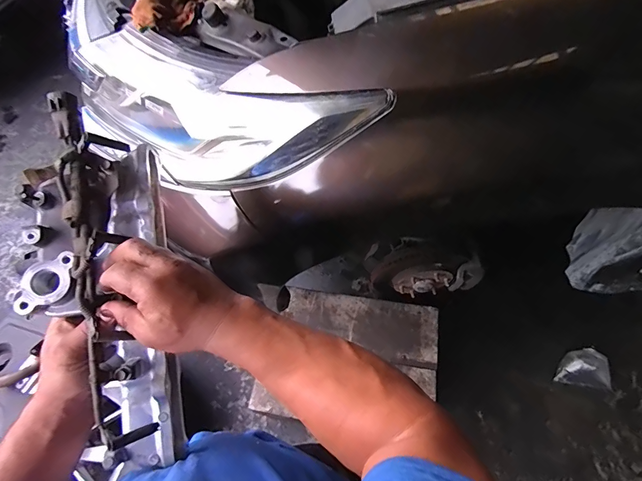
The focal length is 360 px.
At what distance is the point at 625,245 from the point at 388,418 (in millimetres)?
866

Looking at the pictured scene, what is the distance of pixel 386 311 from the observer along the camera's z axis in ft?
3.799

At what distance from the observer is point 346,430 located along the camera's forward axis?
294 mm

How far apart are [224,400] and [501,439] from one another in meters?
0.979

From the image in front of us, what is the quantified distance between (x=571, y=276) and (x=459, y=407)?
602mm

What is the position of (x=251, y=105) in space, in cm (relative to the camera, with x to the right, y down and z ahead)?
(-9.6, -18.7, 49.4)

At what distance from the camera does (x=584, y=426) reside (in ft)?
4.008

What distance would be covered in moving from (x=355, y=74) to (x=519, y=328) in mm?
1396

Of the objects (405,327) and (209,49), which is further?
(405,327)

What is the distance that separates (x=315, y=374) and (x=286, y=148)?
12.15 inches

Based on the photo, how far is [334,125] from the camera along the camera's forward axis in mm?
469

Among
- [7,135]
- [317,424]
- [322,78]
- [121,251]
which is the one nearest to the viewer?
[317,424]

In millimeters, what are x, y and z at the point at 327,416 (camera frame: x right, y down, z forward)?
(5, 150, 304)

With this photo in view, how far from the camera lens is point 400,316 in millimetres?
1145

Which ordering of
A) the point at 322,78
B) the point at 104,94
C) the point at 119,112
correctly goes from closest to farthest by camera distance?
the point at 322,78 < the point at 104,94 < the point at 119,112

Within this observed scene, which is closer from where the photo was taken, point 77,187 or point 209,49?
point 77,187

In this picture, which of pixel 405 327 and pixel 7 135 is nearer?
pixel 405 327

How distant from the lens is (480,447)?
122.0cm

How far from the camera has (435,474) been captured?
23.9cm

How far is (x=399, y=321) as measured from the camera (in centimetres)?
113.7

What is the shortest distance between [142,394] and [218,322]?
0.128 meters

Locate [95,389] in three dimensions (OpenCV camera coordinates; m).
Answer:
(-0.212, 0.140, 0.337)

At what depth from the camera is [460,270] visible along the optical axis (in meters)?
1.050
